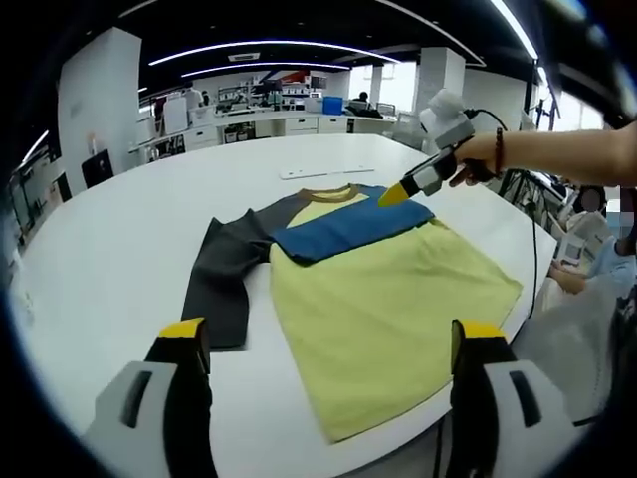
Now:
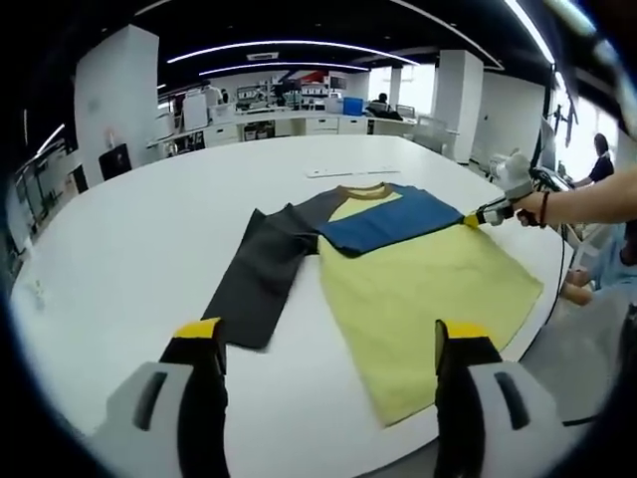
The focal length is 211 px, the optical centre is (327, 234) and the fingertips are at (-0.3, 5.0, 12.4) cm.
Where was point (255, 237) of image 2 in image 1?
[212, 246]
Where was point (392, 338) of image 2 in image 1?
[345, 350]
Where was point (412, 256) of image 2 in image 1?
[373, 262]
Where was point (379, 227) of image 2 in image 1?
[338, 232]
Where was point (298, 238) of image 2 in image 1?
[253, 246]
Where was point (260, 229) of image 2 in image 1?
[217, 238]
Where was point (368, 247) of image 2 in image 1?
[323, 254]
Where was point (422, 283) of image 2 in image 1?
[383, 289]
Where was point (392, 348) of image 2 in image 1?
[344, 360]
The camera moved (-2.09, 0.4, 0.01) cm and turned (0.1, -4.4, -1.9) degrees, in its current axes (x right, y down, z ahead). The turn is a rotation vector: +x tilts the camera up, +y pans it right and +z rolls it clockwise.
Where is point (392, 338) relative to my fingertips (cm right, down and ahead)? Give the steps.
In image 1: (345, 350)
Lens distortion: too large to triangulate
Depth: about 19.6 cm
Right of the camera: about 6.9 cm
Down from the camera: about 10.9 cm
From the fingertips = (right, down, depth) - fingertips = (6.9, 10.9, 19.6) - (-0.3, 5.0, 12.4) = (7.2, 5.9, 7.2) cm
If I closed now, would that point be between the fingertips? no
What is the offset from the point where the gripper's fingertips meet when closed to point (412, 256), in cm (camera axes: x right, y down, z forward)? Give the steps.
In image 1: (373, 262)
Lens distortion: too large to triangulate
Depth: about 29.8 cm
Right of the camera: about 12.8 cm
Down from the camera: about 3.3 cm
From the fingertips = (right, down, depth) - fingertips = (12.8, 3.3, 29.8) - (-0.3, 5.0, 12.4) = (13.1, -1.7, 17.4) cm
If I closed now, would that point be between the fingertips? no
